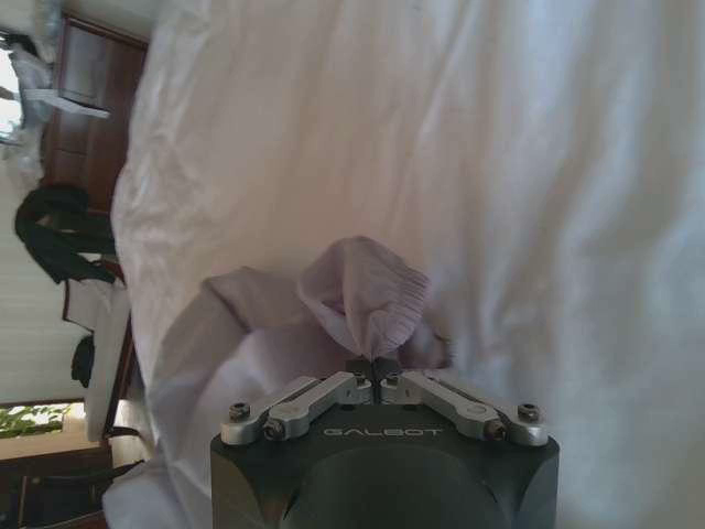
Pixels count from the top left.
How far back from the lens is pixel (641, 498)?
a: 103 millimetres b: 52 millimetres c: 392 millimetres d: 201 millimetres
d
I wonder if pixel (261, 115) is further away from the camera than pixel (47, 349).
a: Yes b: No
b
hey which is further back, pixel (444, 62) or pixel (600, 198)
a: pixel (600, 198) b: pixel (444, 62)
b
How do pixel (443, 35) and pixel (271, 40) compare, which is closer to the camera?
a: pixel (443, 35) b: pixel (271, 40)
a
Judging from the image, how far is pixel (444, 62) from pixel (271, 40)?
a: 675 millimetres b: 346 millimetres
b
